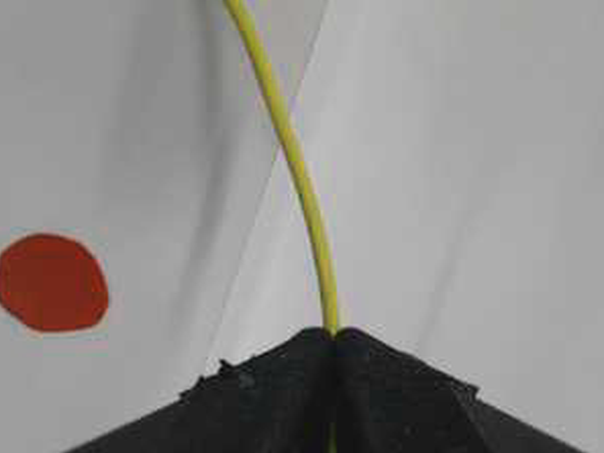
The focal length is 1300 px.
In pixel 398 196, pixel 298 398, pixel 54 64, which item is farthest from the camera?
pixel 398 196

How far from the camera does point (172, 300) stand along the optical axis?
196 mm

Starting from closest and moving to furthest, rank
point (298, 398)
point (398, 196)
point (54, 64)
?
point (298, 398) < point (54, 64) < point (398, 196)

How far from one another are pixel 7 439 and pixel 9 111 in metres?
0.052

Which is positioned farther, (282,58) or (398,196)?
(398,196)

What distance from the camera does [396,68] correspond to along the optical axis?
8.30 inches

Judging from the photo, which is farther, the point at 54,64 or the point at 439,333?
the point at 439,333

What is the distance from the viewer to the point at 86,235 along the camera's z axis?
0.191 meters

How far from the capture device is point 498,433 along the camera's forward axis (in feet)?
0.357

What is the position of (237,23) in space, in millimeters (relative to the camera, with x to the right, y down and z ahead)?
(-9, -27, 177)

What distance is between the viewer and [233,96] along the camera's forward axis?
0.611 feet

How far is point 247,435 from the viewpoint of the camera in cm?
10.3

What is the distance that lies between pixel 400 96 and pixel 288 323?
1.70 inches

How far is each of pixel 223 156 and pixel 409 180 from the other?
40mm

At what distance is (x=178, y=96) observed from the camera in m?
0.185

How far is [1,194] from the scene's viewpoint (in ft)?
0.618

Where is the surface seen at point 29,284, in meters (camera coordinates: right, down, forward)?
(-0.040, 0.009, 0.193)

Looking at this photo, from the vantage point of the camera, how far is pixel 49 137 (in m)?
0.186

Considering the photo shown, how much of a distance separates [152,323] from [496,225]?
62 millimetres

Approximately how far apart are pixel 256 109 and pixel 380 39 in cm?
3.2

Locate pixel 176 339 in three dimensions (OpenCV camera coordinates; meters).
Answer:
(-0.019, 0.017, 0.198)
